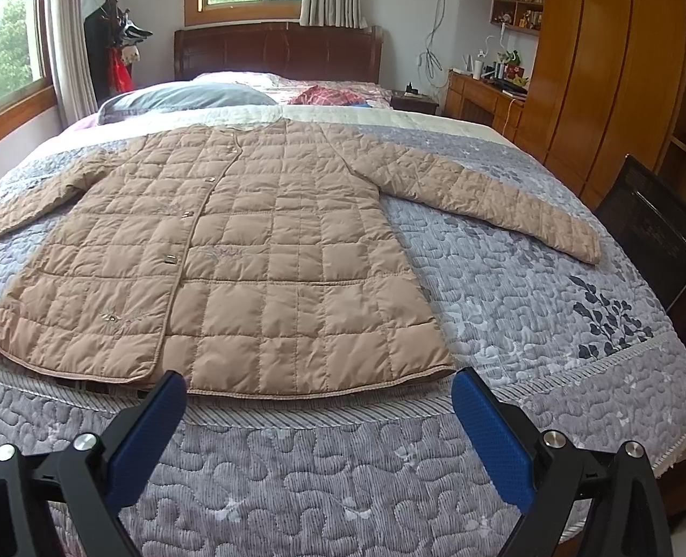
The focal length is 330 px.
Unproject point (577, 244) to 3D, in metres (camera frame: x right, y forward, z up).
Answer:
(0.365, 0.415, 0.052)

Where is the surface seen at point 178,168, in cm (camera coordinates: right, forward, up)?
(-25.7, 45.3, 17.4)

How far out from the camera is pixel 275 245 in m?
0.336

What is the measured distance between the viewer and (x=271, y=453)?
0.205 m

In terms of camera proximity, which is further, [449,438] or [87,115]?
[87,115]

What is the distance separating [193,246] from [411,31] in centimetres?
308.9

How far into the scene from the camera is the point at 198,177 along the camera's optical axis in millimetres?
434

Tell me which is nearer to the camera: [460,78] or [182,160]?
[182,160]

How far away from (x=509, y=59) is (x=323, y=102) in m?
2.206

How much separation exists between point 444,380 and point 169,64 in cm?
315.0

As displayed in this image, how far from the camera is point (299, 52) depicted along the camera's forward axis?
2.286m

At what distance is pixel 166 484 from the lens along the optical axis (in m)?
0.171

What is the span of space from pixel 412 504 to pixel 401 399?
8.7 centimetres

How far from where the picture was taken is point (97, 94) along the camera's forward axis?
1554 millimetres

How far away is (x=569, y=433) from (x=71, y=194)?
72.0 centimetres

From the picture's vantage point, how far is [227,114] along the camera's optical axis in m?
0.732

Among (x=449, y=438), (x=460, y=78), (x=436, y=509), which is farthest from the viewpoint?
(x=460, y=78)

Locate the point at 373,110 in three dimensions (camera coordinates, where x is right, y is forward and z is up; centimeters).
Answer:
(9.2, 82.5, 46.4)

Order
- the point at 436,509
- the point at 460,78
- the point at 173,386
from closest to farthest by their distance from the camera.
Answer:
the point at 173,386
the point at 436,509
the point at 460,78

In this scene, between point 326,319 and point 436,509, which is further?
point 326,319

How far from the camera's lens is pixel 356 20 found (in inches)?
84.82

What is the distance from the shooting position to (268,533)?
0.161m

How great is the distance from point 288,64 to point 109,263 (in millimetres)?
2739
